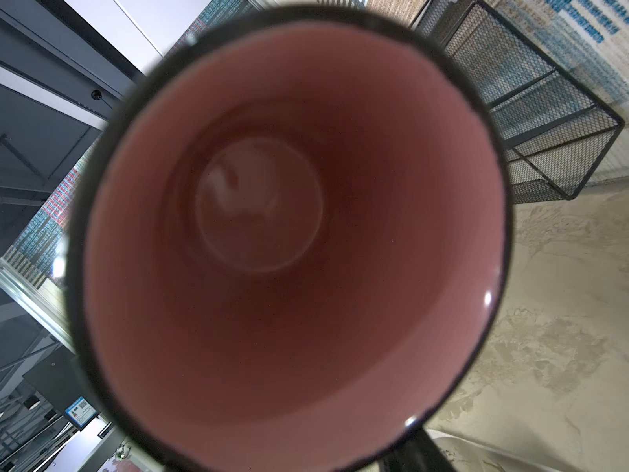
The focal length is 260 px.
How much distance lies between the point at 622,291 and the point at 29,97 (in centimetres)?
248.4

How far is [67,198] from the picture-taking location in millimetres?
744

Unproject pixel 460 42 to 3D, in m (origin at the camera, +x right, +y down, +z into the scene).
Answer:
(0.246, -0.306, 0.449)

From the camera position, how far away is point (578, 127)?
40.4cm

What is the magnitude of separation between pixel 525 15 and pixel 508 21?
2.0 centimetres

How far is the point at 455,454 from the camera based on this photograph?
248 millimetres

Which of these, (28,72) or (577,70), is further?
(28,72)

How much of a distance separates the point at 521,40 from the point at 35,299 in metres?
1.200

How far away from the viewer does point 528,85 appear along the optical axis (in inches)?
15.45

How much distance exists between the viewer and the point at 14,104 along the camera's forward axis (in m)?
2.239

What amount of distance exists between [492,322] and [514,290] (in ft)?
1.565

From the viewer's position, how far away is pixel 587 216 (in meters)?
0.419

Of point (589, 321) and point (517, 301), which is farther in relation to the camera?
point (517, 301)

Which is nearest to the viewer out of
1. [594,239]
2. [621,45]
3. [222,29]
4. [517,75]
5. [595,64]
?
[222,29]

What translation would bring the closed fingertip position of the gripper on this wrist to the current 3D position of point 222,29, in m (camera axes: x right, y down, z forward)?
(-0.012, -0.080, -0.054)

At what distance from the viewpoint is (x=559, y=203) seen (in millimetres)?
488

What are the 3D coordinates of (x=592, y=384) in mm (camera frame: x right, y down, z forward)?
(284, 141, 277)

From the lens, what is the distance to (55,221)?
74.3 centimetres

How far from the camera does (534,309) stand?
1.270 feet

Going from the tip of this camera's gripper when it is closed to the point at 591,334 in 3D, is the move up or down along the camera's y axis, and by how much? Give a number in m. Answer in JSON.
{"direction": "down", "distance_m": 0.055}

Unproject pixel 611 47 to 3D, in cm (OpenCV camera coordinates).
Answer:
(35.8, -21.4, 32.4)

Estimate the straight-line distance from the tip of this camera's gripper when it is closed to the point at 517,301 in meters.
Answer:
0.456

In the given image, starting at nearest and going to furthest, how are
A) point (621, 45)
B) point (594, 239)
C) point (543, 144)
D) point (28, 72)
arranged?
point (621, 45), point (594, 239), point (543, 144), point (28, 72)

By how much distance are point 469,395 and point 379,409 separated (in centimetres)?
41.1

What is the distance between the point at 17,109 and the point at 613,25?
365.1 cm

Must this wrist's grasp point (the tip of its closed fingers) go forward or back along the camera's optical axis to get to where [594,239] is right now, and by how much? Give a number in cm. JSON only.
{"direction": "forward", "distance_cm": 28.9}

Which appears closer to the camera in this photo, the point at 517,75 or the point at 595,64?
the point at 595,64
